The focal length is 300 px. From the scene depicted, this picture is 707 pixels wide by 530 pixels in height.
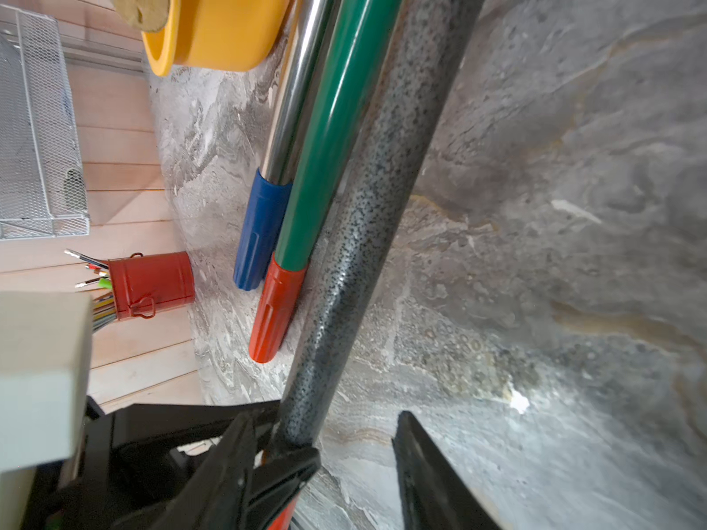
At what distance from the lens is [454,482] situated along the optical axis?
0.229ft

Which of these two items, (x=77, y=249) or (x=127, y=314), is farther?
(x=77, y=249)

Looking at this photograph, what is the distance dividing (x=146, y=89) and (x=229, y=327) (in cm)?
57.8

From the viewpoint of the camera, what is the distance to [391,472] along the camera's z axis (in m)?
0.179

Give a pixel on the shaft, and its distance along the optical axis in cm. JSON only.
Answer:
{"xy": [360, 221], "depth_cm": 10.3}

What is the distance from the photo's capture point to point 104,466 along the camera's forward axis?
95mm

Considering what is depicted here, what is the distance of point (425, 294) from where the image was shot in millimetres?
142

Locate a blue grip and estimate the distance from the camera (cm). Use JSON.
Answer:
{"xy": [261, 230], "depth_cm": 22.0}

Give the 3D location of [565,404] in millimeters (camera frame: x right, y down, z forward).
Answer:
(70, 44, 107)

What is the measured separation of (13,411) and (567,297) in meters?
0.150

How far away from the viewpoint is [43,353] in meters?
0.061

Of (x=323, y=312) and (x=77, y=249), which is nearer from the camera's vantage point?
(x=323, y=312)

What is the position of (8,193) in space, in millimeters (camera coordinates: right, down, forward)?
(-552, -106, 421)

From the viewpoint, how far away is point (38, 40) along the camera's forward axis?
462 mm

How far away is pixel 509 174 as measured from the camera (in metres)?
0.108

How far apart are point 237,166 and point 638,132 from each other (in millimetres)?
285

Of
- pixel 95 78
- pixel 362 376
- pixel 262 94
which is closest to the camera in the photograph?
pixel 362 376

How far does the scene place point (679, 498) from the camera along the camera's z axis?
91mm

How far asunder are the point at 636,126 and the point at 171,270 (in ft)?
1.828
